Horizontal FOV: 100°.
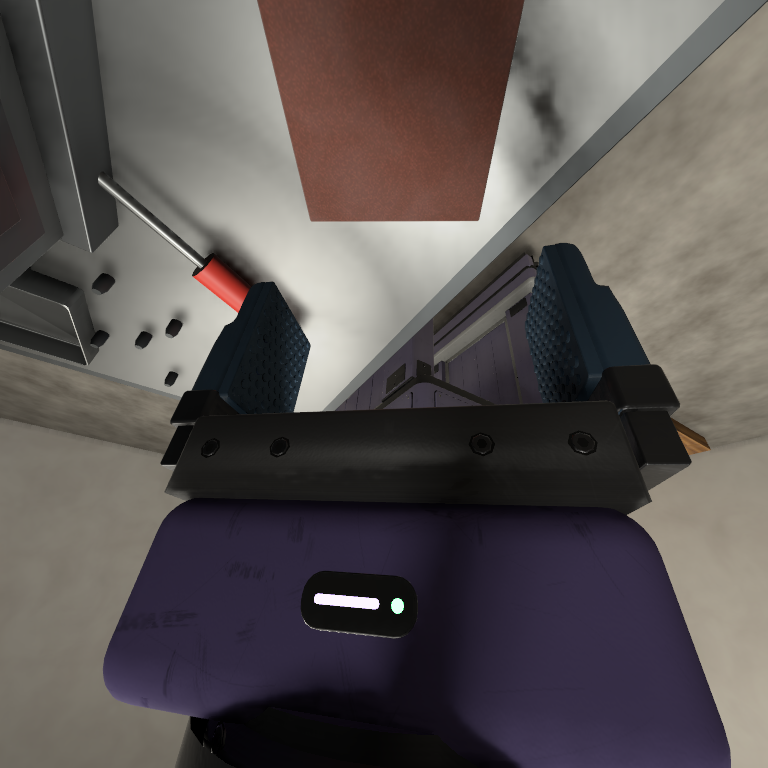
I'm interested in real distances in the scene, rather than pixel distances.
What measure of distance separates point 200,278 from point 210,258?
0.082 feet

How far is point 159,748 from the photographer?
2703 millimetres

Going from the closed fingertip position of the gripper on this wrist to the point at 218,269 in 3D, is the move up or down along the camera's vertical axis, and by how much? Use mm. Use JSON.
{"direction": "up", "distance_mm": 94}

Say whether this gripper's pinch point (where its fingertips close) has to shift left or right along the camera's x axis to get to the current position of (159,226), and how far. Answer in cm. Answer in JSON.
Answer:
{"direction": "left", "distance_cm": 23.0}

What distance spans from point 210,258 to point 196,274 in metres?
0.023

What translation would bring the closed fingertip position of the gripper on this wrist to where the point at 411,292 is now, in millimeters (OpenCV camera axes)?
(25, -80, 259)

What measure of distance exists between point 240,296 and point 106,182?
0.465 feet

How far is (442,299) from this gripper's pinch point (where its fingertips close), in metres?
0.282

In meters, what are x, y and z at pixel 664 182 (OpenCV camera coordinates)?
(0.893, -0.642, 1.013)

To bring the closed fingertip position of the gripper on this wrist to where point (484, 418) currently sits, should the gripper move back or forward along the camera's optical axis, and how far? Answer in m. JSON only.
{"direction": "back", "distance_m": 0.062}

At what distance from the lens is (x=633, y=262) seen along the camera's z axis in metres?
1.249

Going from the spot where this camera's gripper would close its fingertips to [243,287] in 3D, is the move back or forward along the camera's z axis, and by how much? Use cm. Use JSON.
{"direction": "forward", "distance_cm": 24.6}

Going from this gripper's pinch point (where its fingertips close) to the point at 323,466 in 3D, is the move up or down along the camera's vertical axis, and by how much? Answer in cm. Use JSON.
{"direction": "down", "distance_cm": 4.9}

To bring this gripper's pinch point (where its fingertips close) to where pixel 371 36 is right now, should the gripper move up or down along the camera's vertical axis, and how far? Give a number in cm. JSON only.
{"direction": "up", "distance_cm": 18.8}

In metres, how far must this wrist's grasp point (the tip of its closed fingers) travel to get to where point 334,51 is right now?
0.207

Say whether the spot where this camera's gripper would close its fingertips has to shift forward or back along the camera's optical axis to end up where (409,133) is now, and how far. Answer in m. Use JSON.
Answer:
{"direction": "forward", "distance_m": 0.115}

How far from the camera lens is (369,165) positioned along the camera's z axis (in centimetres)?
26.2

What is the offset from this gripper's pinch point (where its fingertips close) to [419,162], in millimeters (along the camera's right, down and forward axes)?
(21, -148, 130)

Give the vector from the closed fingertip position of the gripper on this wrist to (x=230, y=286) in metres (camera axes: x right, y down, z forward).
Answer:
(-0.183, -0.079, 0.235)

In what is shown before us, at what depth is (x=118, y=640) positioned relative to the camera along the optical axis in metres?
0.055
